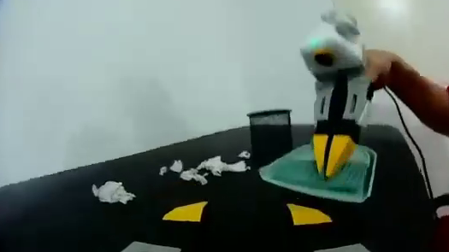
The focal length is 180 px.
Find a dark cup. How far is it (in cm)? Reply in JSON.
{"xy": [269, 125], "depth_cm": 32.4}
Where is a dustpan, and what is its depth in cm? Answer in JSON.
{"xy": [294, 172], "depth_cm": 25.1}
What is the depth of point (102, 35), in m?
0.393
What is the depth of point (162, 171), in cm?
31.7
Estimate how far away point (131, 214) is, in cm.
16.8
